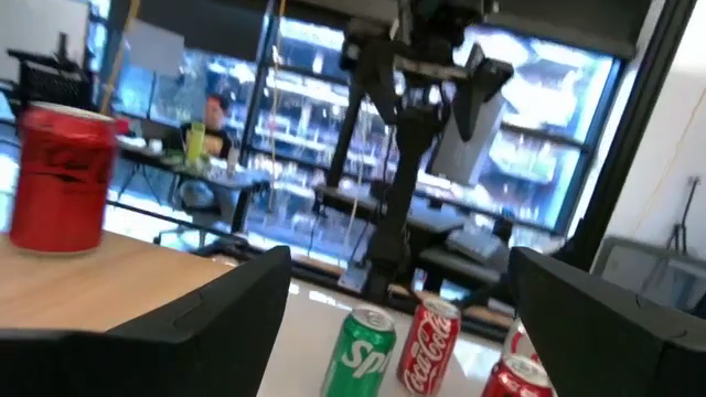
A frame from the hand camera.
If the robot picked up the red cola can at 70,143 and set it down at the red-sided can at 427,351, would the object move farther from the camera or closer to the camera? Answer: farther
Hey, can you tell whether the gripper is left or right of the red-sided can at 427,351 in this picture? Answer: left
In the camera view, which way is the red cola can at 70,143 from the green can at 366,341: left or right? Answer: left
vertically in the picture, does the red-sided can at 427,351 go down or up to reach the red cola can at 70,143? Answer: up
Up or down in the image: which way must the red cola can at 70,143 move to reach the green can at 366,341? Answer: down
